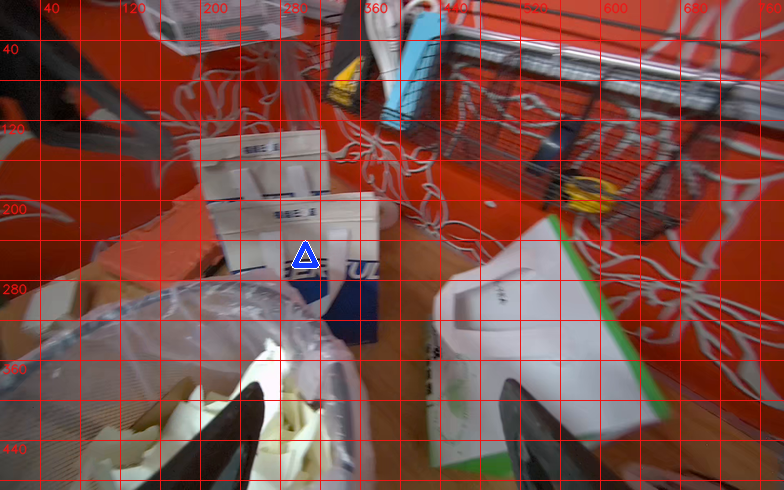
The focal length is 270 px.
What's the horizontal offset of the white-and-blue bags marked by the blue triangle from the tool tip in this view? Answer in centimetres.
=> left: 10.9
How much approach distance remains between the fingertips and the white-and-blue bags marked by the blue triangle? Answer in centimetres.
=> 26.1
